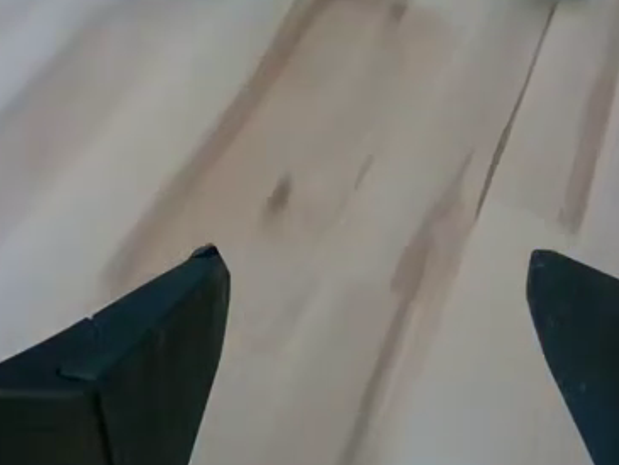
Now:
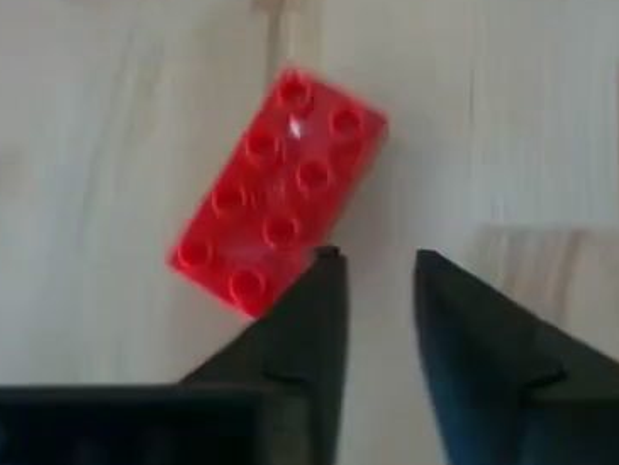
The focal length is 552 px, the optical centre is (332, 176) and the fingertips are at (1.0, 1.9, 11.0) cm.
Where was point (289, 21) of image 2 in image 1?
[414, 311]
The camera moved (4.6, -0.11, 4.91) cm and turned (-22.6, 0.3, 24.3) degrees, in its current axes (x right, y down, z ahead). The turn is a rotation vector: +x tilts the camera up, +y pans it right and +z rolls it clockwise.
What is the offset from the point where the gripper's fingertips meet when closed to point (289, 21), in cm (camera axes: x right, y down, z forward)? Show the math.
In image 1: (414, 311)
Lens distortion: small
Corrected for the turn = (414, 311) rotated by (22.6, -0.3, -24.3) degrees = (413, 51)
Parallax in x = 413 - 289 = 124 px
Pixels from centre = 413 - 332 = 81 px
Depth = (focal length * move right - pixels from centre * move ahead) / parallax = (552 * 4.6 - 81 * 4.91) / 124 = (2539.2 - 397.71) / 124 = 2141.49 / 124 = 17.3 cm
Right of the camera = (x - centre x) * depth / focal length = (289 - 332) * 17.3 / 552 = -1.3 cm
Down from the camera = (y - centre y) * depth / focal length = (21 - 176) * 17.3 / 552 = -4.9 cm
Offset = (right, down, depth) - fingertips = (-1.3, -4.9, 17.3) - (1.0, 1.9, 11.0) = (-2.3, -6.8, 6.3) cm
Between the fingers? no
